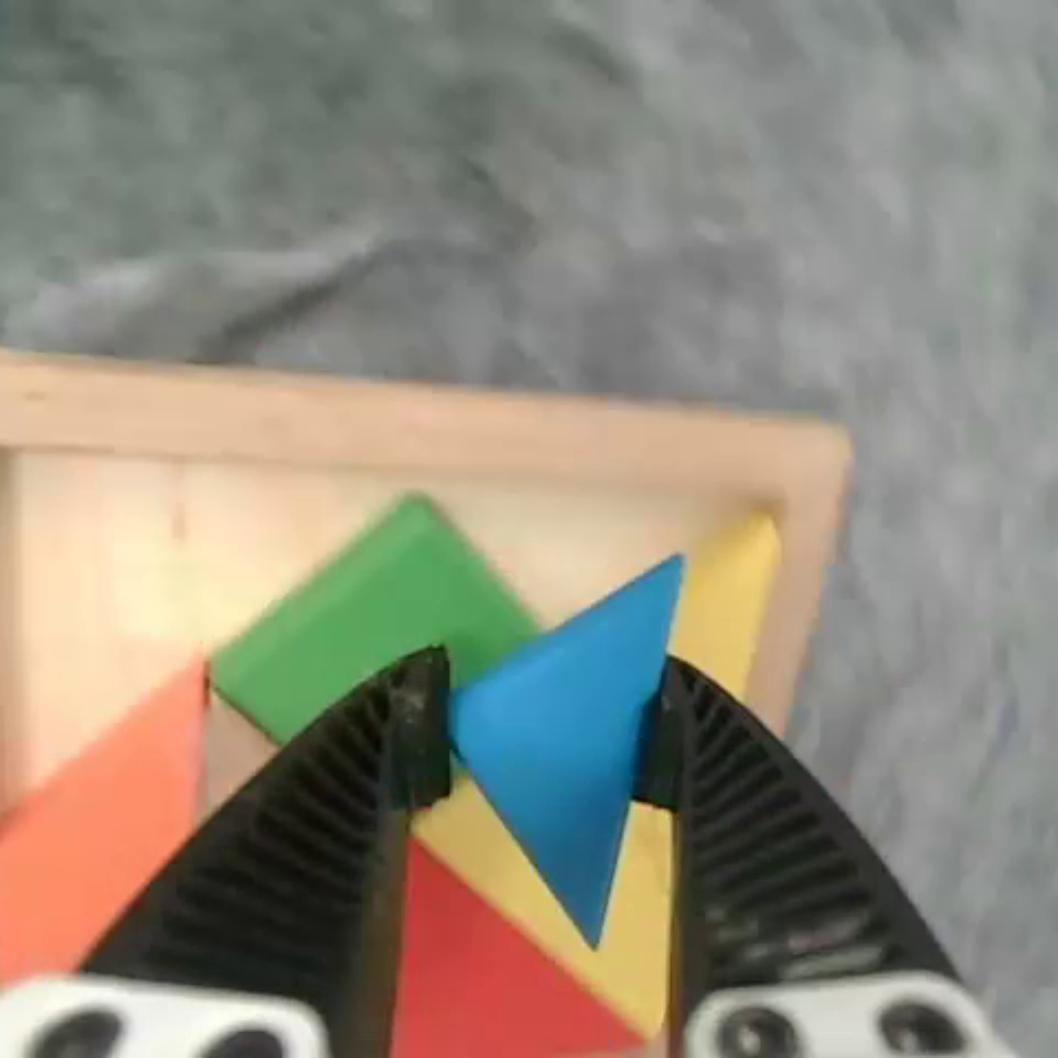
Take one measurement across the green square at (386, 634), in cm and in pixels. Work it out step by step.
Real size: about 3.8 cm
Edge pixels: (267, 736), (479, 556)
Apparent size = sqrt((479 - 267)^2 + (736 - 556)^2) = 278 px
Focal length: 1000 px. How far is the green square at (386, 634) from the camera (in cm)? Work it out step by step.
Distance = focal length * real size / apparent size = 1000 * 3.8 / 278 = 13.7 cm
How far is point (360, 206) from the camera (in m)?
0.13
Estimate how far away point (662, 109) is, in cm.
13.7
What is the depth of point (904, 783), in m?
0.20
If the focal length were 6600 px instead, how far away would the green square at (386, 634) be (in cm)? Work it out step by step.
Distance = focal length * real size / apparent size = 6600 * 3.8 / 278 = 90.2 cm
